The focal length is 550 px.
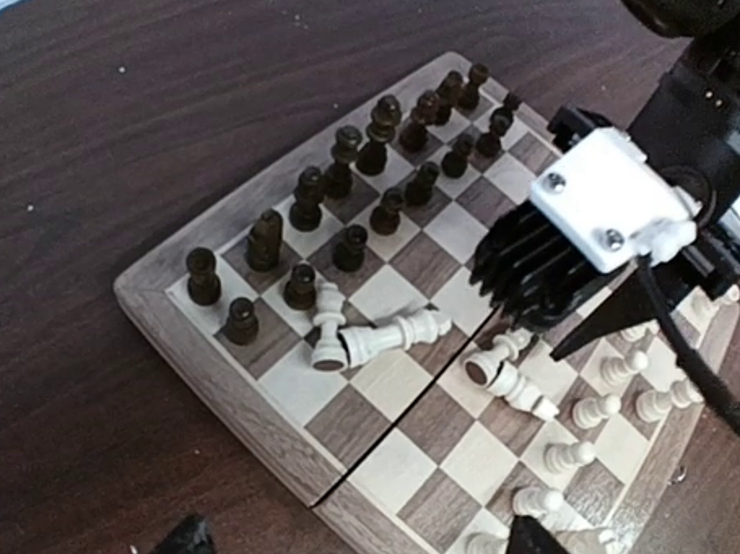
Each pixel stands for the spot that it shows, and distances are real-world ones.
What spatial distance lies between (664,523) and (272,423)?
0.791ft

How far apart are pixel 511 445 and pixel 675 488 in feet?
0.44

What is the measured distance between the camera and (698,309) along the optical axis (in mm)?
318

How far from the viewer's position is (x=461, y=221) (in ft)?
1.01

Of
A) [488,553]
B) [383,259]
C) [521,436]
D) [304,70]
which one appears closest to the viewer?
[488,553]

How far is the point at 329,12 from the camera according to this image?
1.337 feet

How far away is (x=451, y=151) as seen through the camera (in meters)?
0.31

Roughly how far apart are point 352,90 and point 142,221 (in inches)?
6.83

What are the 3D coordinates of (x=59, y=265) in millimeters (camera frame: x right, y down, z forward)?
(-171, -5, 269)

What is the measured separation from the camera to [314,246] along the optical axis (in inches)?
11.08

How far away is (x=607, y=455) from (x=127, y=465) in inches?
9.60

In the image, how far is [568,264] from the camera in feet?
0.51

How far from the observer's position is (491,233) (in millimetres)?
165

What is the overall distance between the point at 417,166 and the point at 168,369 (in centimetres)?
18.2

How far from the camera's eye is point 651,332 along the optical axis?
0.30 m

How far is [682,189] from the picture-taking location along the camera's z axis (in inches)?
7.22

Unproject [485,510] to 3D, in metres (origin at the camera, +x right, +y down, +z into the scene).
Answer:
(0.055, 0.110, 0.238)

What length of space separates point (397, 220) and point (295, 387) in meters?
0.10

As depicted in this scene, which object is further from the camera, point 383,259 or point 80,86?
point 80,86

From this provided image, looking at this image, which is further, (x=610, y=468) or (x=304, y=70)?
(x=304, y=70)

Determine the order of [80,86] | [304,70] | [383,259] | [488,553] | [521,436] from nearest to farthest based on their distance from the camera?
[488,553] < [521,436] < [383,259] < [80,86] < [304,70]

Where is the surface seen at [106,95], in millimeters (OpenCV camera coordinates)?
(-178, -122, 326)

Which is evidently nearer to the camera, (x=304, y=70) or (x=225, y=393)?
(x=225, y=393)
